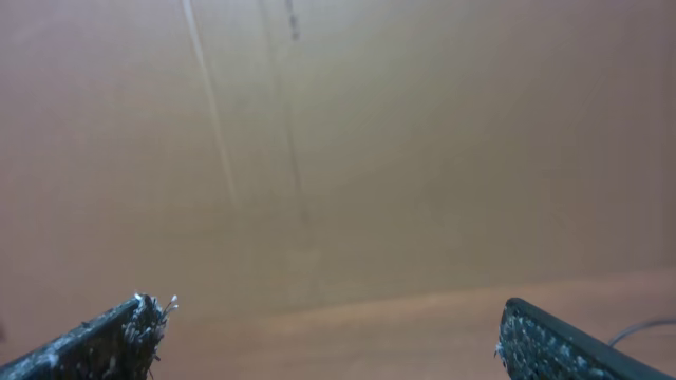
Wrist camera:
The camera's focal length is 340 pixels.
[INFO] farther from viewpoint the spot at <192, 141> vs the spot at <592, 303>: The spot at <192, 141>.
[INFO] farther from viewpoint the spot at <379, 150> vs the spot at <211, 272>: The spot at <211, 272>.
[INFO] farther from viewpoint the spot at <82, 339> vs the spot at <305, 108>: The spot at <305, 108>.
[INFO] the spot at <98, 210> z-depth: 29 in.
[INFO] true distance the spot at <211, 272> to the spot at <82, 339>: 28 in.
